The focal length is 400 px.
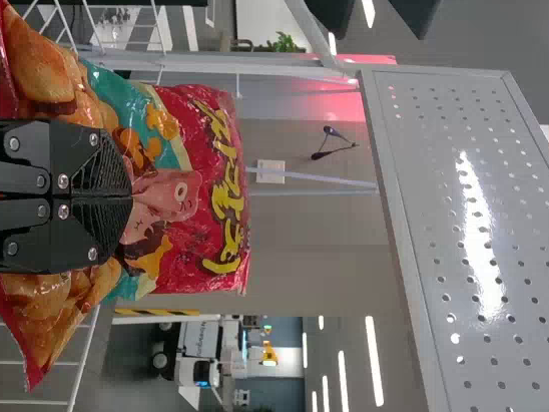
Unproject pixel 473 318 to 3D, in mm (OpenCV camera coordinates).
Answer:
(156, 89, 316)

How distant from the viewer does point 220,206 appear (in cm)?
24.5

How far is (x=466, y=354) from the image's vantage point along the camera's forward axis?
30.0 cm

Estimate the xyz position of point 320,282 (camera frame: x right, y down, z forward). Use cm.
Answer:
(19.7, 33.2, 174.0)

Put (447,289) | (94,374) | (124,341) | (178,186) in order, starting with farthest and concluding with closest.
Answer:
(124,341)
(94,374)
(447,289)
(178,186)

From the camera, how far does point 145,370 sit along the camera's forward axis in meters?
4.002

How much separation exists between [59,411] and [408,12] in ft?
5.693

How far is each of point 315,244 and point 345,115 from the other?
2.379 ft

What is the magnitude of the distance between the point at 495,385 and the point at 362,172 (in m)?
1.440

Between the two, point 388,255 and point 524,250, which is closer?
point 524,250

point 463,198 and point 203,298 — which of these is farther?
point 203,298

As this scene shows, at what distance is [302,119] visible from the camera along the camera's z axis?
187.4 cm

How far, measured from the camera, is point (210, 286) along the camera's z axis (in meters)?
0.276

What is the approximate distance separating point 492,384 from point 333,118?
1.695m

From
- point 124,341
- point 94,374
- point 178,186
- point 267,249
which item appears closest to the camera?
point 178,186

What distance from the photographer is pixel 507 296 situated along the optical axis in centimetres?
32.8

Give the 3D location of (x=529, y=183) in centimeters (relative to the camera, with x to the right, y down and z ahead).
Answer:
(25.3, -2.2, 39.6)

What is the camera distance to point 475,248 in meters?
0.351

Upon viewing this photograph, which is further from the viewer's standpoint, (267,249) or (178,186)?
(267,249)

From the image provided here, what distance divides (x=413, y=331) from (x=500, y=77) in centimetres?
36.0

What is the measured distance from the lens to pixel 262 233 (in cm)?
151.3

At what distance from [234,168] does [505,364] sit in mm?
246

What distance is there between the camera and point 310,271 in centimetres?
164.1
